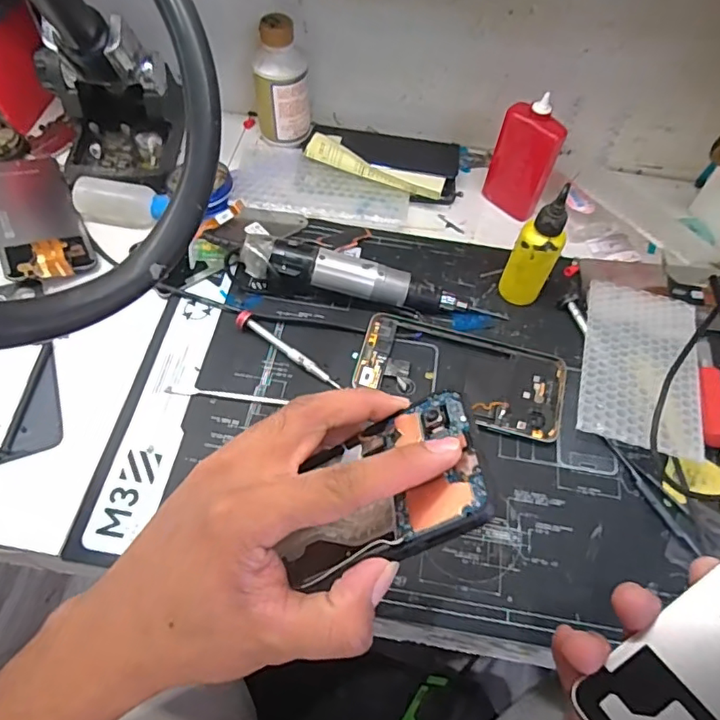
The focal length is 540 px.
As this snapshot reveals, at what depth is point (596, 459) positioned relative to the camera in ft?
1.375

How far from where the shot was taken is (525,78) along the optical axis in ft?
1.698

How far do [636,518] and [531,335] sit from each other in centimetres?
16.6

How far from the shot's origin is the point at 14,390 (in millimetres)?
419

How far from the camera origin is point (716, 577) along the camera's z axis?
23.7cm

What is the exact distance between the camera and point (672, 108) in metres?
0.519

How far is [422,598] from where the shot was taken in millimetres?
365

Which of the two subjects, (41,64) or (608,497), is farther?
(41,64)

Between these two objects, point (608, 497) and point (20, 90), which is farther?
point (20, 90)

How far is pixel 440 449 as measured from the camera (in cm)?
22.7

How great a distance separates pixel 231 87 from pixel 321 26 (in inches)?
5.17

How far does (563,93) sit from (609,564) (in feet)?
1.391

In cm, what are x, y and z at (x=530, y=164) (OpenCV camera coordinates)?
(15.5, -17.8, 49.2)

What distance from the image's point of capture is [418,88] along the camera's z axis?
54.8cm

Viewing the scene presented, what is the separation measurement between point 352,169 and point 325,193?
0.120ft

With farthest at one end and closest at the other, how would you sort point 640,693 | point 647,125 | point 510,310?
point 647,125 → point 510,310 → point 640,693

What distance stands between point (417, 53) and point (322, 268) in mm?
246

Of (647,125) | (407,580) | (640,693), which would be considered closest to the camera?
(640,693)

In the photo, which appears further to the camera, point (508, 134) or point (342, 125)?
point (342, 125)

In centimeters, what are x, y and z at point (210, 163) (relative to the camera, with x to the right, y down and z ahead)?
(-6.9, -9.0, 24.9)

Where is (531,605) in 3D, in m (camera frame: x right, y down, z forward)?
(0.115, 0.165, 0.364)

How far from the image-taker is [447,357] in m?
0.457

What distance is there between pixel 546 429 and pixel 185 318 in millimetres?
313
